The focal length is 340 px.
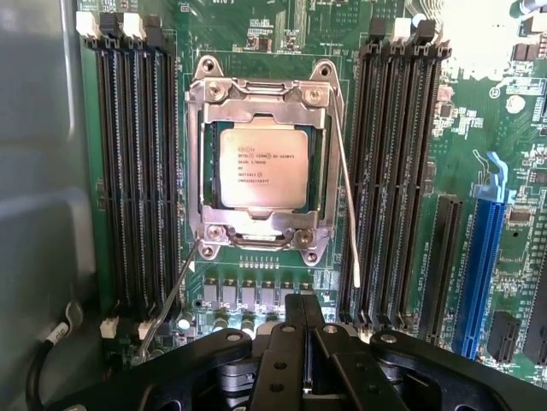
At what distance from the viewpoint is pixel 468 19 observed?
0.152 metres

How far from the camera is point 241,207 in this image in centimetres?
16.8

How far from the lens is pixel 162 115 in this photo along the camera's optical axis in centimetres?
16.3

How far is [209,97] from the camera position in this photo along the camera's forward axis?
15.8 centimetres

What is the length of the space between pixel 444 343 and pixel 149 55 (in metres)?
0.216

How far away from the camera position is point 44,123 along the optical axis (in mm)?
143

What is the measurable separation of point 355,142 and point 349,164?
0.011 metres

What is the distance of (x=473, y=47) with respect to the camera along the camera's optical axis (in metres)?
0.155

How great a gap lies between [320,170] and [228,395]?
0.103 metres

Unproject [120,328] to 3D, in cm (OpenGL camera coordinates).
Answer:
(-8.2, -6.4, -18.0)

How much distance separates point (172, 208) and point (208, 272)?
0.133ft

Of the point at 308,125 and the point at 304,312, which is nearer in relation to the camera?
the point at 304,312

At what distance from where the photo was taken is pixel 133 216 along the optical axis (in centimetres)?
17.5

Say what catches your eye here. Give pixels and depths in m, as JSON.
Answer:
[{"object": "cpu", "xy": [264, 167], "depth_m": 0.162}]

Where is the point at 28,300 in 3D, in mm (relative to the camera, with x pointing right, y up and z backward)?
(-106, -40, -144)

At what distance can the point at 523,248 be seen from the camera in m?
0.176

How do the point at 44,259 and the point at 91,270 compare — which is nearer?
the point at 44,259

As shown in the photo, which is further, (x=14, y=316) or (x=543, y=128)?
(x=543, y=128)
